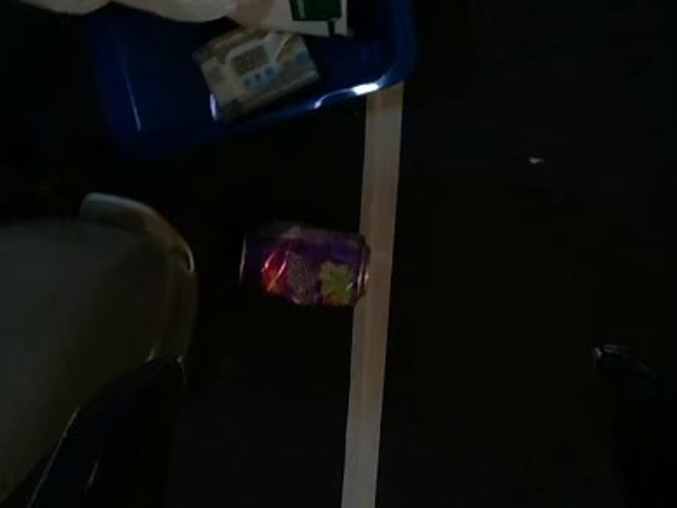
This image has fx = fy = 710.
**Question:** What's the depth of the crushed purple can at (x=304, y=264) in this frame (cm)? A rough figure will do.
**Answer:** 57 cm

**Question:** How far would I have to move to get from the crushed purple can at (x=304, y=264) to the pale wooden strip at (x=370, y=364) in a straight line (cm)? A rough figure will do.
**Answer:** 13 cm

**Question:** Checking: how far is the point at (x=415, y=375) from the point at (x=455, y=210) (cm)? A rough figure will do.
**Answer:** 15 cm

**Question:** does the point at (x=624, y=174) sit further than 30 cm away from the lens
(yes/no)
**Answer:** Yes

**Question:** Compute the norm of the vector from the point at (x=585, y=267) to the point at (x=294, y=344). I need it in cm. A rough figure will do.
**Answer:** 27 cm

